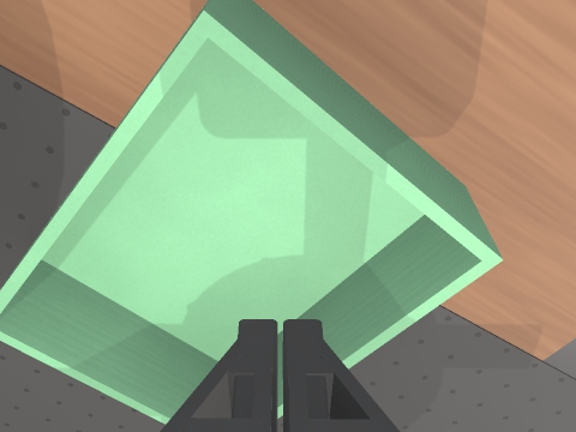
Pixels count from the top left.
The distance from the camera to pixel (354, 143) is 4 inches.
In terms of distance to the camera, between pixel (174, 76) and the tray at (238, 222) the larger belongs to the tray at (238, 222).
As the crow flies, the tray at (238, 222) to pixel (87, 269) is 2 inches.
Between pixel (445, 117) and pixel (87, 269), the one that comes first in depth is pixel (445, 117).
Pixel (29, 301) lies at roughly 5 inches from the camera.
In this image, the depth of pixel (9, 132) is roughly 5 inches.
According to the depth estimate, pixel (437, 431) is 8 inches from the camera.
